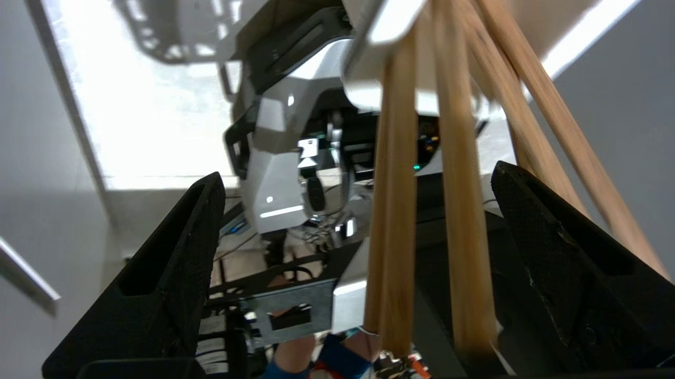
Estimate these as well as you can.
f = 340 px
### Tell me the distance between the camera and pixel (223, 291). Give it in centimetres.
Roughly 40.7 centimetres

### Estimate the distance from the camera to pixel (56, 298). Give it in centimetres.
Roughly 54.5 centimetres

### In this picture, how far from the camera is pixel (129, 204) (centimetres)?
Roughly 105.5 centimetres

### Pixel (357, 277) is it farther from camera than pixel (114, 184)?
Nope

